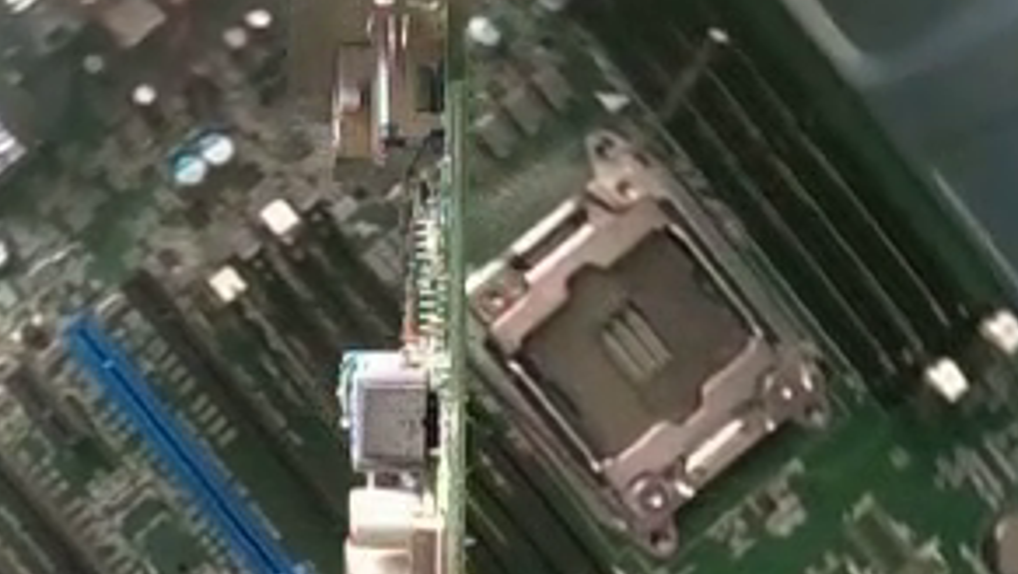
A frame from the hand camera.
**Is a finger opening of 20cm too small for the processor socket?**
no

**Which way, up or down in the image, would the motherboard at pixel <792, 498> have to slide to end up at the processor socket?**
up

